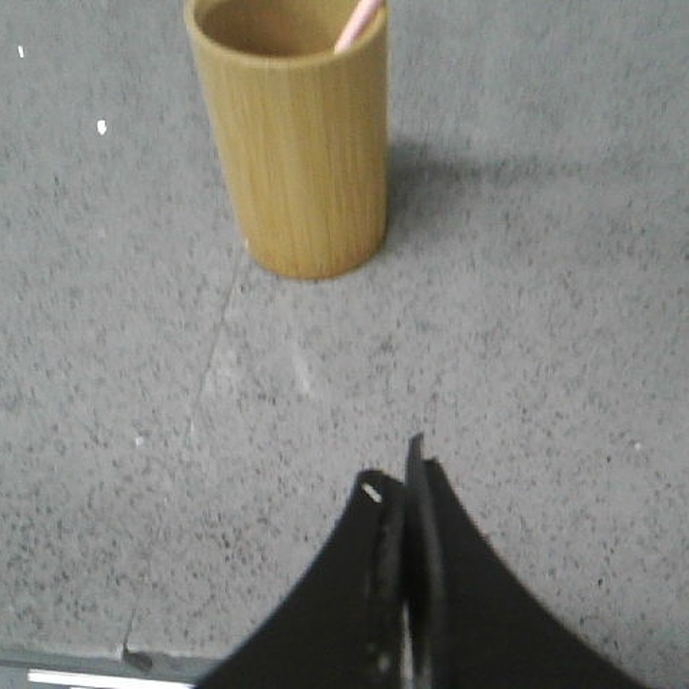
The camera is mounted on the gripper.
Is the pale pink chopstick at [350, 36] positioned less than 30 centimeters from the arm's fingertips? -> yes
